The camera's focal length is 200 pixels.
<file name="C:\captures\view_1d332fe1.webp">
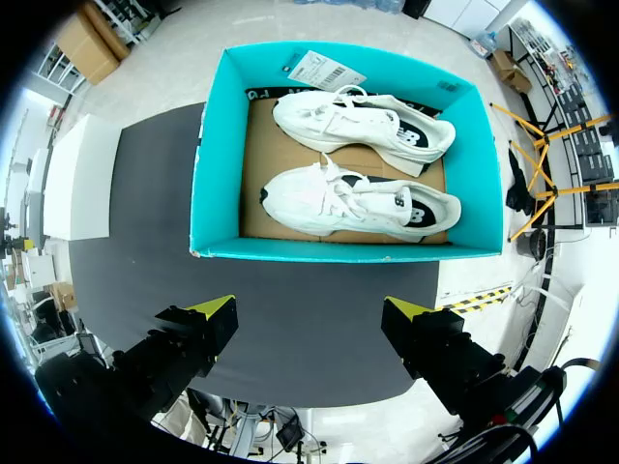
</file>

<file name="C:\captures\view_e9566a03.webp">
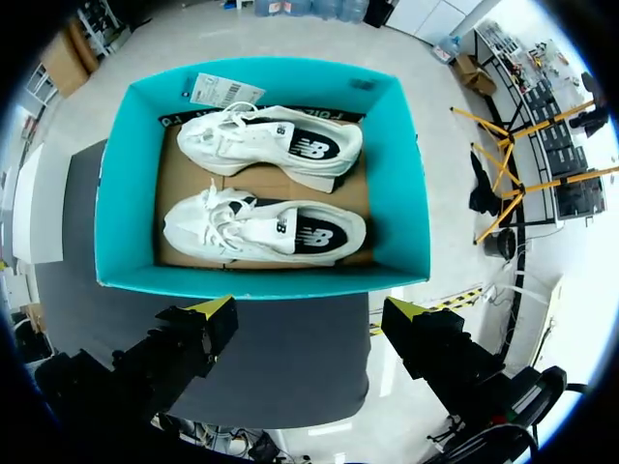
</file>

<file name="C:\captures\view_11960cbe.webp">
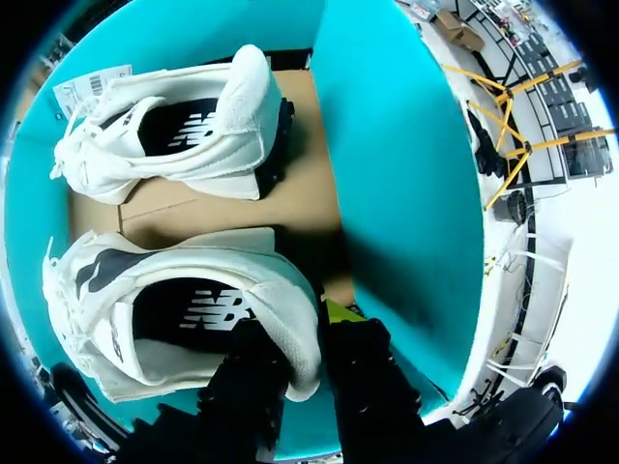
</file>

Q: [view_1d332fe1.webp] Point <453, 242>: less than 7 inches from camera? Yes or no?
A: No
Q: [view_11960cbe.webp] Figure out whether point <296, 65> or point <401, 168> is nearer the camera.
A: Point <401, 168>
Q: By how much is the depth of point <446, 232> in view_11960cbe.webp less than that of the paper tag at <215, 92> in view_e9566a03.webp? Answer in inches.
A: 6.7 inches
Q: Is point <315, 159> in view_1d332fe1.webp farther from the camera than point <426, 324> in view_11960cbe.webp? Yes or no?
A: Yes
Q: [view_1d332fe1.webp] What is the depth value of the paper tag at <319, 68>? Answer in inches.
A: 9.7 inches
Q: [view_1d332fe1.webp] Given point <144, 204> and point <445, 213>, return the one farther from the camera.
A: Point <144, 204>
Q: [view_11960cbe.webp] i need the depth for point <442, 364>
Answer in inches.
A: 2.7 inches
